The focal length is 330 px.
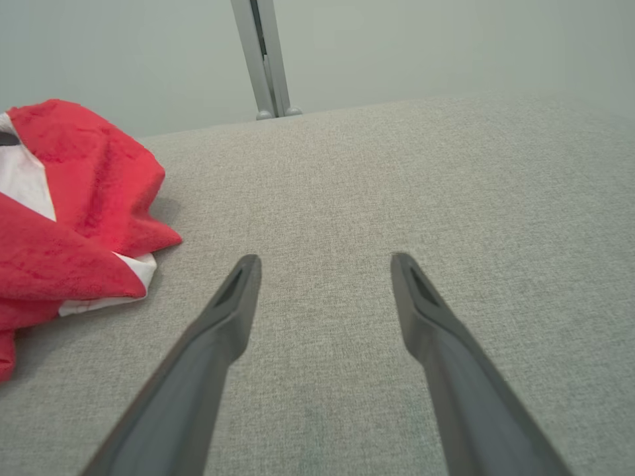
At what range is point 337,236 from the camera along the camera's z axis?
23.5cm

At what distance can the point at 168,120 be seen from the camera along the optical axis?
77.6 centimetres

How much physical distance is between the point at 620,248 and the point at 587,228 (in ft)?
0.07

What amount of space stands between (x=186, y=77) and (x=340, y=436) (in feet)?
2.57

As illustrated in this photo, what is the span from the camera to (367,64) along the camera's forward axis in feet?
2.37

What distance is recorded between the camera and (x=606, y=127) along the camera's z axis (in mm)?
320

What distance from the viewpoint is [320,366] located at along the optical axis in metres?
0.17

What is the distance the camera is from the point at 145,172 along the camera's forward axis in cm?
24.4

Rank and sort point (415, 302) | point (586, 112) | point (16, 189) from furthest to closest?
point (586, 112) → point (16, 189) → point (415, 302)

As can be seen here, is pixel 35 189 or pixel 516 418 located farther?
pixel 35 189

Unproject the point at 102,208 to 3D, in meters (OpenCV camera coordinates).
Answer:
(-0.149, -0.020, 0.222)

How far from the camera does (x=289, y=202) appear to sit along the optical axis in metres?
0.27

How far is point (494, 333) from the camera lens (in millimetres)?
176

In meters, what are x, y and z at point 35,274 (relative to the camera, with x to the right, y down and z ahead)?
(-0.156, 0.020, 0.173)

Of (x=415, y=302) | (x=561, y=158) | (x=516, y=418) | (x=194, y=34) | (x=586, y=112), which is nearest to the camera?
(x=516, y=418)

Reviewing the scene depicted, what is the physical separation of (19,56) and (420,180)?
884mm

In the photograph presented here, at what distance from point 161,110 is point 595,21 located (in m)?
0.99

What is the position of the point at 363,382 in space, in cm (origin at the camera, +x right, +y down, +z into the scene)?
(2.3, 7.4, 16.5)

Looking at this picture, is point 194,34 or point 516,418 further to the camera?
point 194,34

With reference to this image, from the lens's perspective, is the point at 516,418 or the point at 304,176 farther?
the point at 304,176

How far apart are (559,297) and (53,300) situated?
0.30 metres

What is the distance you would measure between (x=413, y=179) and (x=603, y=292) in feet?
0.49

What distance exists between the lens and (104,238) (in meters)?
0.21
